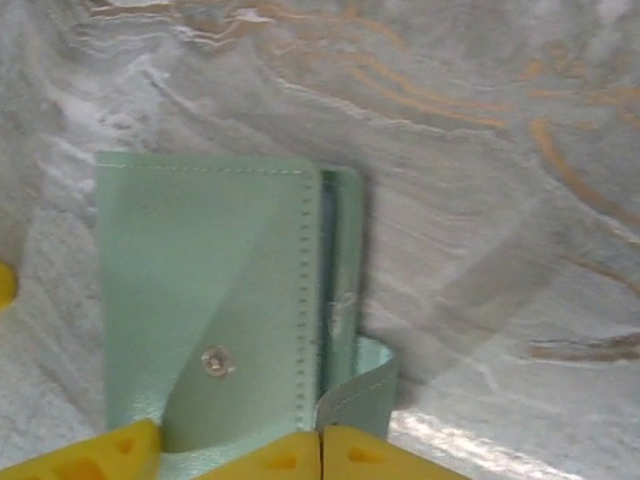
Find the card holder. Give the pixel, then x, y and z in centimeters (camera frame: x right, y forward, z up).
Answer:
[214, 262], at (-2.6, 13.6, -0.6)

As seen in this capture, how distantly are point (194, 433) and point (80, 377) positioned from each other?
68mm

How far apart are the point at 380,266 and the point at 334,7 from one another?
0.211ft

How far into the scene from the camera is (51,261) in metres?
0.191

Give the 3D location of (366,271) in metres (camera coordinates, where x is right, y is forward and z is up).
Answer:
(0.012, 0.139, -0.008)

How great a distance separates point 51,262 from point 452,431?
0.472ft

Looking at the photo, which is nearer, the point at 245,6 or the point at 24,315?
the point at 245,6

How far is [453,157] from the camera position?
127 mm

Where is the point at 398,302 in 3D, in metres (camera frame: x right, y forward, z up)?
(0.019, 0.136, -0.015)

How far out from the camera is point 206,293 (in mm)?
138

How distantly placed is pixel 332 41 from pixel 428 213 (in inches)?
1.91

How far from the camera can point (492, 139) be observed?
0.401 ft

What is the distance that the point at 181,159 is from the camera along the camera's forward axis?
13.8cm

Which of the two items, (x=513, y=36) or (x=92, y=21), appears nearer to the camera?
(x=513, y=36)

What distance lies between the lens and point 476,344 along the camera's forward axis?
0.129 m

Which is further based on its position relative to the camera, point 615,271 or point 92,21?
point 92,21

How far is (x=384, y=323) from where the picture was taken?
0.138 m

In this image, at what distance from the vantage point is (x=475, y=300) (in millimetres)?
128
